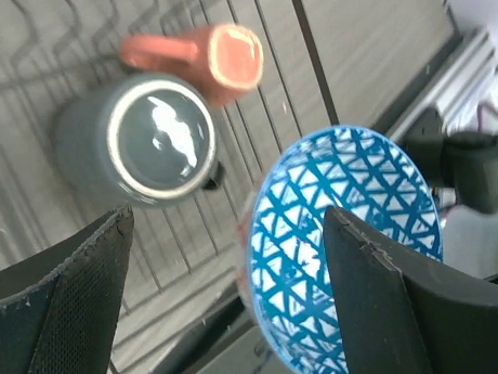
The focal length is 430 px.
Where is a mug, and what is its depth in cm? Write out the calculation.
Pixel: (135, 142)
Endpoints: (113, 85), (160, 206)
Apparent size = √((160 - 113)² + (206 - 85)²) = 130 px
Actual size ≈ 7.6 cm
Distance = focal length · actual size / apparent size = 430 · 7.6 / 130 = 25.1 cm
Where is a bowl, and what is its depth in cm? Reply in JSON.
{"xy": [350, 168], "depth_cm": 22.1}
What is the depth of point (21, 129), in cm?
31.1
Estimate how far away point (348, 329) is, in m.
0.114
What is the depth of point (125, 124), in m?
0.243
